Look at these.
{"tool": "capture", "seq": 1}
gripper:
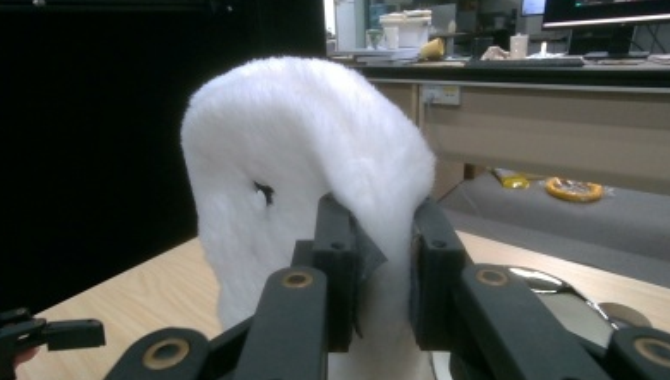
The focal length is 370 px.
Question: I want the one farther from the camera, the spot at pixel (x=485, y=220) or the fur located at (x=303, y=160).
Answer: The spot at pixel (x=485, y=220).

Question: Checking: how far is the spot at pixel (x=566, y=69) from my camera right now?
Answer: About 1010mm.

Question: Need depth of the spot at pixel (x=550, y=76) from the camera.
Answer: About 1055mm.

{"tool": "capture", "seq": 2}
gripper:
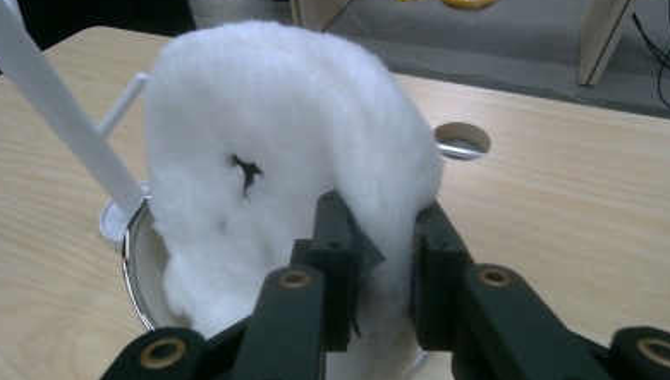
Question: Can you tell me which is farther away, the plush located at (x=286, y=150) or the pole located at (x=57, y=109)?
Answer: The pole.

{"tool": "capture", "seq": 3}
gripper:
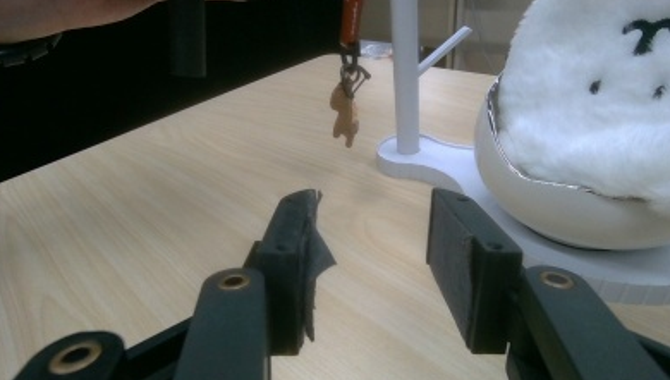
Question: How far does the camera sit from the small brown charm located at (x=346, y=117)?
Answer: About 312mm.

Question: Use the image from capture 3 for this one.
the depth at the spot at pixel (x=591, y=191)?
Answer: About 166mm.

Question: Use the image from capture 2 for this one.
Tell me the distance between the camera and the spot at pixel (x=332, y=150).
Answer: About 92mm.

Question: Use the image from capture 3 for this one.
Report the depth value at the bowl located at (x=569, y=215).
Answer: About 179mm.

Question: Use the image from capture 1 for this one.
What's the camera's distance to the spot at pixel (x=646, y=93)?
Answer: About 1137mm.

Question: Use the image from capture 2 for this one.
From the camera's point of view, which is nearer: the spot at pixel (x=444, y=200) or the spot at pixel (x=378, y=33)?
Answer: The spot at pixel (x=444, y=200).

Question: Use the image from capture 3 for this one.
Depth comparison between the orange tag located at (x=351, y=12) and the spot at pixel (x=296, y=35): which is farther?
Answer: The spot at pixel (x=296, y=35).

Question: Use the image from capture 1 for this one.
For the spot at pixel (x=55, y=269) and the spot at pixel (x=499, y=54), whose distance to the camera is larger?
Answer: The spot at pixel (x=499, y=54).

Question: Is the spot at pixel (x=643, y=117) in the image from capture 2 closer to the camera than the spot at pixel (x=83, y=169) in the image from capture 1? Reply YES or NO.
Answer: YES.

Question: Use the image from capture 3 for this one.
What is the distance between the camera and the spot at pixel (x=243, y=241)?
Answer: About 279mm.

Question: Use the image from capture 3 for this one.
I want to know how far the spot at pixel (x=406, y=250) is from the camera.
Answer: About 251mm.

